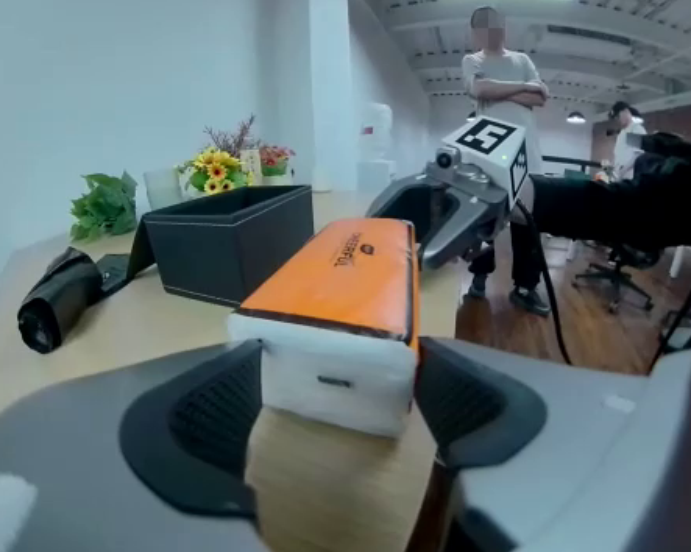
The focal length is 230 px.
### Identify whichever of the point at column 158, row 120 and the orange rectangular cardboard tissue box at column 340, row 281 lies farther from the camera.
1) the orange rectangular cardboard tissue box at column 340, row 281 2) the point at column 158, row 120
2

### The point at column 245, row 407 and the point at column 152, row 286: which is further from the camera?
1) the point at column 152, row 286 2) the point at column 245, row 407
1

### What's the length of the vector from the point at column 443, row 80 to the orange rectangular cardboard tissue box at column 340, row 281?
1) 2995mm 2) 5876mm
2

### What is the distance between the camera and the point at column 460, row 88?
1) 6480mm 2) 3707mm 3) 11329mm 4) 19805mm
2

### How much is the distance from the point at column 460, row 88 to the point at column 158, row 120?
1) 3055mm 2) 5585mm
2

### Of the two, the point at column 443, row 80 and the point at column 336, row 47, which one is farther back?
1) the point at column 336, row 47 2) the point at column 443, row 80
2

